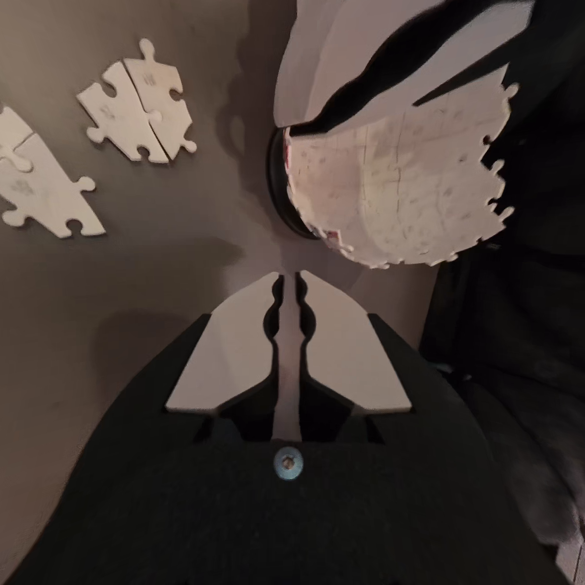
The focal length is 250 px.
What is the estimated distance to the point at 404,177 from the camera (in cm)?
18.5

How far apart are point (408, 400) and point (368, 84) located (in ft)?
0.387

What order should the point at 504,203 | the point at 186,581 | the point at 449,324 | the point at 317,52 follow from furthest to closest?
the point at 449,324, the point at 504,203, the point at 317,52, the point at 186,581

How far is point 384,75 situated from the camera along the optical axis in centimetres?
9.6

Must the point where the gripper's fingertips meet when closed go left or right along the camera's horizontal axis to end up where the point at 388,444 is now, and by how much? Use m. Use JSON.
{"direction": "right", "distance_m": 0.023}

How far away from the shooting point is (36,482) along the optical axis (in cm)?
11.4

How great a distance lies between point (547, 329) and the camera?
0.296 meters

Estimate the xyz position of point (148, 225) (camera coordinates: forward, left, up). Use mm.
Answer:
(127, 75, 35)

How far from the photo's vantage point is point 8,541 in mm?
111

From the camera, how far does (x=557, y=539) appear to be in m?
0.244

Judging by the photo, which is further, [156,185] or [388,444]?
[156,185]

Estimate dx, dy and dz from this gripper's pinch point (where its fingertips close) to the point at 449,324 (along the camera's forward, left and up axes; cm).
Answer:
(29.1, -27.9, -6.5)

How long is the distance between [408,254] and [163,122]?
0.163 meters

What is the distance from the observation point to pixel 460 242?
0.152 meters

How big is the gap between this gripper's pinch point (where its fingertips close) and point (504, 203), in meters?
0.348

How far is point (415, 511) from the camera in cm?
4.3

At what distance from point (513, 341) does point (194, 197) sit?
42.3 cm

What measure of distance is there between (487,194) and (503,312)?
27.6cm

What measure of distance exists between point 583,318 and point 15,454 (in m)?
0.466

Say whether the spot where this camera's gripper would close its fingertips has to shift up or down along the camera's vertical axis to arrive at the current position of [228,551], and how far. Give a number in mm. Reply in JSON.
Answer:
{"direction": "down", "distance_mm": 50}

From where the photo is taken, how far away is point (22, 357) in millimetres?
105

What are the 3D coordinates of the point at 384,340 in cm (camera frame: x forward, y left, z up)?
(8.3, -3.1, -1.6)

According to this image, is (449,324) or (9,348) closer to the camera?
(9,348)

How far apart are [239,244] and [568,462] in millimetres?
389

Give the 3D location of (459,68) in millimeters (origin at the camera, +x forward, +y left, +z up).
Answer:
(97, -66, 88)

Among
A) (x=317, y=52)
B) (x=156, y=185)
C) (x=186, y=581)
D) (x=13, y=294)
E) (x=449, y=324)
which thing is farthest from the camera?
(x=449, y=324)

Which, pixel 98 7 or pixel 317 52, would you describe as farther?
pixel 98 7
